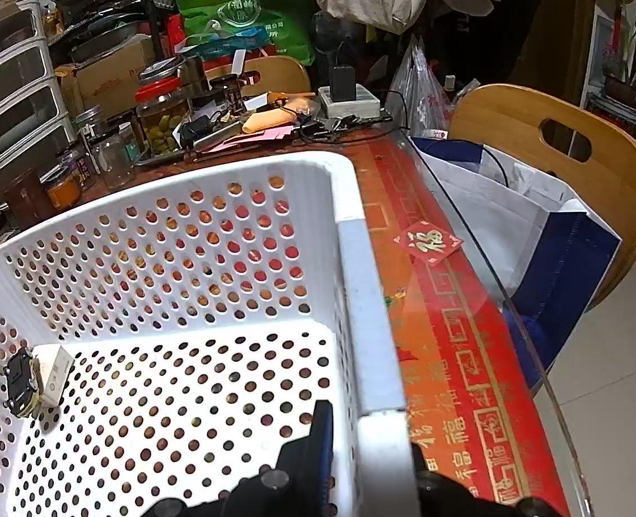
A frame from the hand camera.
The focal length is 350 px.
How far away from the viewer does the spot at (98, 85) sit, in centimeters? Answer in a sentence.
The z-distance from the camera to the spot at (98, 85) is 81.0cm.
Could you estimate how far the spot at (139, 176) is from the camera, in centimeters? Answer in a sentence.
Looking through the camera, the spot at (139, 176) is about 56.9cm away.
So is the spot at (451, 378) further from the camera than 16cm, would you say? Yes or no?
yes
